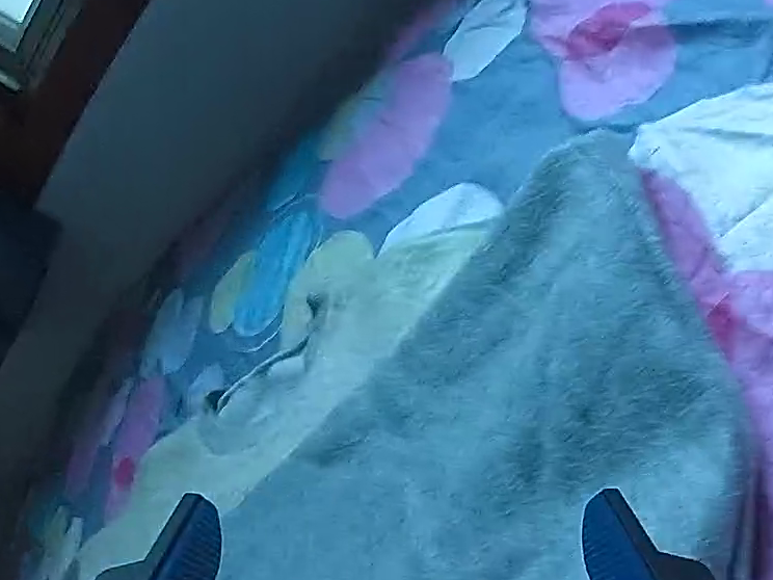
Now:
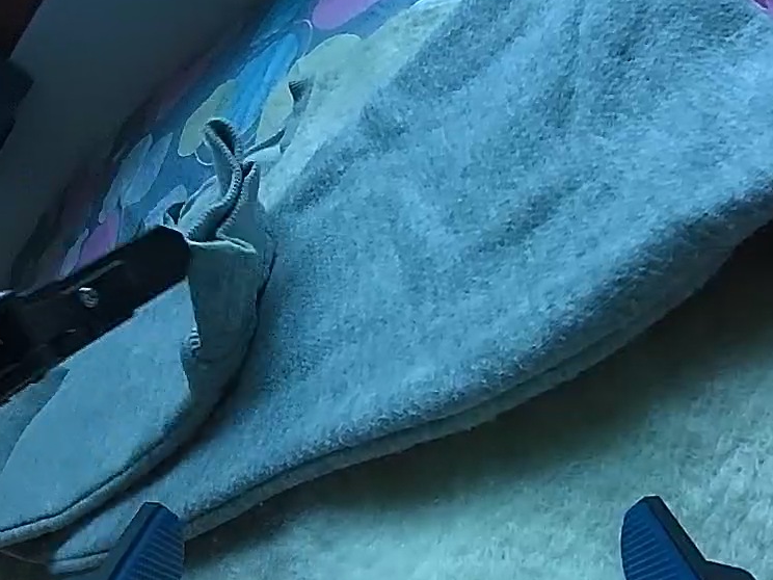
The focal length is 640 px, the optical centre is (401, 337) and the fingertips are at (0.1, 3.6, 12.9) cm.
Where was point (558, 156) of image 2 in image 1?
[528, 516]
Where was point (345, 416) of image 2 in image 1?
out of view
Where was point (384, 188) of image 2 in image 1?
[393, 478]
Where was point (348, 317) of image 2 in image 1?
out of view
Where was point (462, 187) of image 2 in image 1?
[451, 514]
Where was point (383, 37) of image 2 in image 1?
[387, 269]
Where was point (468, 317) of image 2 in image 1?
out of view
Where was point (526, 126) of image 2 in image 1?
[501, 472]
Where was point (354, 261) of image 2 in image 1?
[371, 550]
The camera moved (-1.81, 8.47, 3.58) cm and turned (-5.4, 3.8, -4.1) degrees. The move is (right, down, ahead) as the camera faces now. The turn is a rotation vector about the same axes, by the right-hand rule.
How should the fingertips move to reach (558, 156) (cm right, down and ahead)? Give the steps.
Match in image 1: (528, 516)
Lens distortion: small
Without the rotation = (528, 516) rotated by (5.4, -3.8, 4.1) degrees = (472, 458)
Parallax in y = 458 − 156 = 302 px
Pixels from centre = 458 − 337 = 121 px
Depth = (focal length × move down − pixels from centre × move ahead) ÷ parallax = (640 × 8.47 − 121 × 3.58) ÷ 302 = (5420.8 − 433.18) ÷ 302 = 4987.62 ÷ 302 = 16.5 cm
Right of the camera ≈ 4.3 cm
Down from the camera ≈ -4.9 cm
From the fingertips = (right, down, depth) − fingertips = (4.3, -4.9, 16.5) − (0.1, 3.6, 12.9) = (4.2, -8.5, 3.6) cm
Between the fingers? no
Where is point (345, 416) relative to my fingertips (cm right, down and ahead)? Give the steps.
Match in image 1: out of view, so can't triangulate
Estimated depth ≈ 16.2 cm
Right of the camera = (x − centre x) × depth ÷ focal length = (345 − 401) × 16.2 ÷ 640 = -1.4 cm
Down from the camera = (y − centre y) × depth ÷ focal length = (416 − 337) × 16.2 ÷ 640 = 2.0 cm
From the fingertips = (right, down, depth) − fingertips = (-1.4, 2.0, 16.2) − (0.1, 3.6, 12.9) = (-1.5, -1.6, 3.3) cm
Between the fingers? no
